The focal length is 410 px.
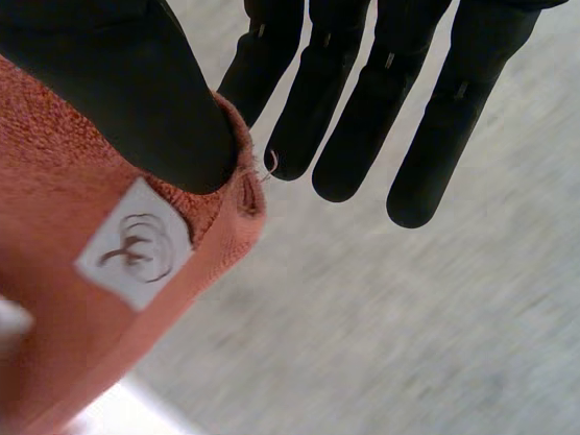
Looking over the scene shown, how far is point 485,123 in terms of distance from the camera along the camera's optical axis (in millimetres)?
515

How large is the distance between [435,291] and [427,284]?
14 millimetres

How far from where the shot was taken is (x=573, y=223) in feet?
1.680

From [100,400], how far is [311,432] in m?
0.249

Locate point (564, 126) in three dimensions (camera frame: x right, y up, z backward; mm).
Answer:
(344, 114, -514)

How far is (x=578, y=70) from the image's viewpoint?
20.27 inches

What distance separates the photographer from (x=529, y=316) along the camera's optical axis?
1.672 ft

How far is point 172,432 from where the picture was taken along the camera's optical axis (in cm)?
48.7

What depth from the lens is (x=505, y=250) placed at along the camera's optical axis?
0.511 meters

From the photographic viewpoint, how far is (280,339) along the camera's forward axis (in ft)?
1.648

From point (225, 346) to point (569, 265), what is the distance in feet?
1.428

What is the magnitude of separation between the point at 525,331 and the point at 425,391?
0.145 m

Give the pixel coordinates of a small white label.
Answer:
[138, 245]

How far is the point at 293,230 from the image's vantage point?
0.507m

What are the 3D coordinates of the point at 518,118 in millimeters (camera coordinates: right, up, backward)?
(287, 124, -515)
